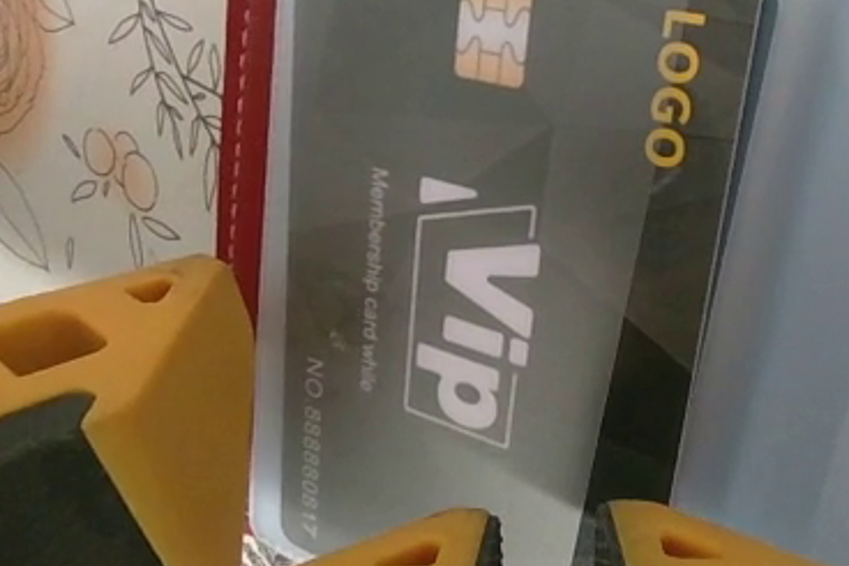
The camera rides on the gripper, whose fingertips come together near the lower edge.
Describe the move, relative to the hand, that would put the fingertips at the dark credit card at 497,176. 0.6 cm left, 3.4 cm up and 2.0 cm forward.
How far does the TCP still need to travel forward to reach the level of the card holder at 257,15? Something like 4.3 cm.
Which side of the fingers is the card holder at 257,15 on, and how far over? 3.6 cm left to line up with the card holder at 257,15.
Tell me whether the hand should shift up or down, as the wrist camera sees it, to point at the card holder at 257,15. That's a move up.
